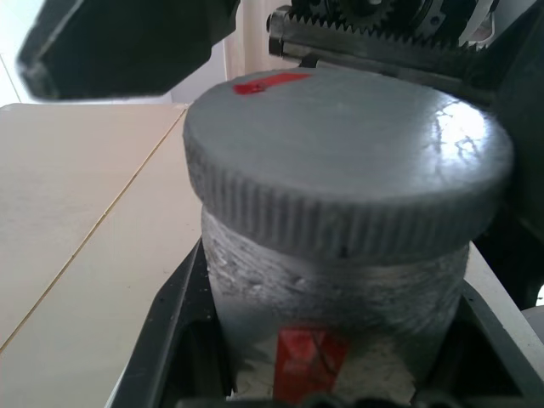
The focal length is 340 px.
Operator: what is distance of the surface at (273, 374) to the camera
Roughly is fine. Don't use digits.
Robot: Six centimetres.
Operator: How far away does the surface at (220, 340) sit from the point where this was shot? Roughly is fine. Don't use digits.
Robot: Six centimetres.
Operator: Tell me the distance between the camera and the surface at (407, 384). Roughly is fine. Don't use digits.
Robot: Six centimetres.
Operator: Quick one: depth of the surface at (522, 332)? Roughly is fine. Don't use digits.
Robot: Twenty-four centimetres.
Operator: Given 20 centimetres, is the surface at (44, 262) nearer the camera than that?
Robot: Nope.
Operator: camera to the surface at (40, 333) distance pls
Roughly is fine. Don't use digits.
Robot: Twenty-five centimetres.
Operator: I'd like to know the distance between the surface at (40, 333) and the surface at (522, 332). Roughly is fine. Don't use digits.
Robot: Thirty-six centimetres.
